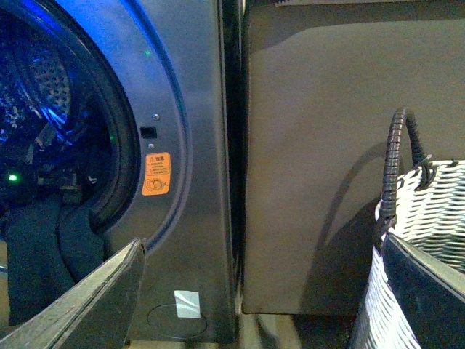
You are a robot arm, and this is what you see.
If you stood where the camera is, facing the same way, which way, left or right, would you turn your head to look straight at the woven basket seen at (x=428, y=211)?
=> right
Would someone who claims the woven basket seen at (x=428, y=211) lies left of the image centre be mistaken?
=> yes
